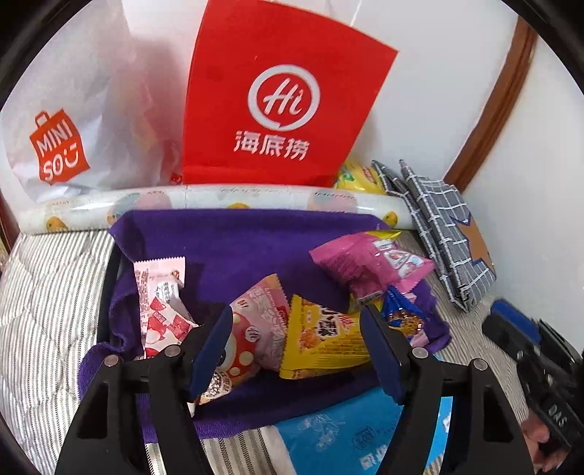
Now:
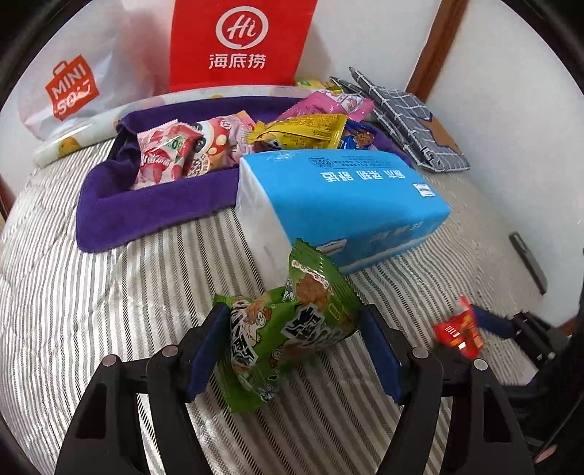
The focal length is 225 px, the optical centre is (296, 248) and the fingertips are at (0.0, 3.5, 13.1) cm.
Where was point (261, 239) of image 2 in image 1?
out of view
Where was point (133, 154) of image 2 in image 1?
[130, 301]
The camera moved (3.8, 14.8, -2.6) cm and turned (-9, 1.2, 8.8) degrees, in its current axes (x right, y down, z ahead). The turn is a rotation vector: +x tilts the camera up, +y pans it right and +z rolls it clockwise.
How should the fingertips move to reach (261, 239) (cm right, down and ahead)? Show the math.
Same point in image 1: out of view, so can't triangulate
Depth by eye ≈ 13.3 cm
Right of the camera = (x - centre x) × depth / focal length = (261 - 296) × 13.3 / 225 = -2.1 cm
Down from the camera = (y - centre y) × depth / focal length = (239 - 248) × 13.3 / 225 = -0.5 cm
Offset = (right, down, depth) - fingertips = (-2.1, -0.5, 13.3) - (0.0, 3.5, 13.1) = (-2.1, -4.0, 0.2) cm
Is that point where the fingertips would close? no
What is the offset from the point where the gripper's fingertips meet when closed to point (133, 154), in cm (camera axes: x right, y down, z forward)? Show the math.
Same point in image 1: (130, 301)
Lens distortion: too large to triangulate
Depth by eye ≈ 18.0 cm
Right of the camera ≈ -17.6 cm
Down from the camera ≈ -10.2 cm
Offset = (right, down, depth) - fingertips = (-17.6, -10.2, 18.0) - (0.0, 3.5, 13.1) = (-17.6, -13.7, 4.9) cm
Is that point where the fingertips would close? no
